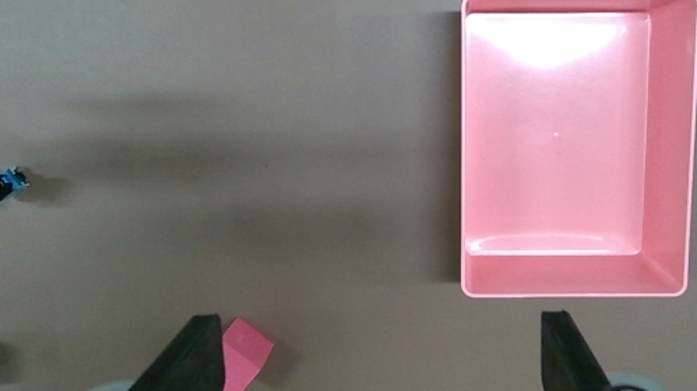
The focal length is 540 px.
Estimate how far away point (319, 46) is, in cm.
65.3
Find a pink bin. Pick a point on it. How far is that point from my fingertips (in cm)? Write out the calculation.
Where the fingertips would meet: pixel (382, 320), depth ≈ 16.4 cm
Pink bin: pixel (580, 80), depth ≈ 64.8 cm
Forward = object depth - fingertip depth = 64.8 - 16.4 = 48.4 cm
Right of the fingertips ≈ 20.5 cm
Down from the fingertips ≈ -11.2 cm
Distance = sqrt(forward^2 + right^2 + down^2) = sqrt(48.4^2 + 20.5^2 + (-11.2)^2) = 53.7 cm
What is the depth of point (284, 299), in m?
0.691
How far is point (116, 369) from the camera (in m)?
0.709
